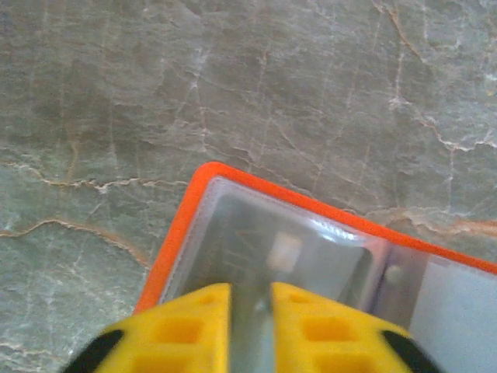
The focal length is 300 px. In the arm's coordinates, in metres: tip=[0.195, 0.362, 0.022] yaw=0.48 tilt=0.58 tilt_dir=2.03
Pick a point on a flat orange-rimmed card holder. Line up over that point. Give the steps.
Flat orange-rimmed card holder: pixel (175, 234)
Spot straight below the gripper: (252, 292)
Error right in the image ≈ -0.026 m
Error up in the image ≈ 0.019 m
Image right, in the arm's axes = (cos(yaw), sin(yaw)) = (cos(0.48), sin(0.48)) = (0.887, 0.462)
Image up, in the arm's axes = (-sin(yaw), cos(yaw)) = (-0.462, 0.887)
Move = error right * image right + error up * image up = -0.026 * (0.887, 0.462) + 0.019 * (-0.462, 0.887) = (-0.032, 0.005) m
Target = tip + move = (0.195, 0.362) + (-0.032, 0.005) = (0.163, 0.367) m
Distance to move = sqrt((-0.032)^2 + 0.005^2) = 0.032 m
Lined up already (within 0.02 m)? 0.032 >= 0.02, so no
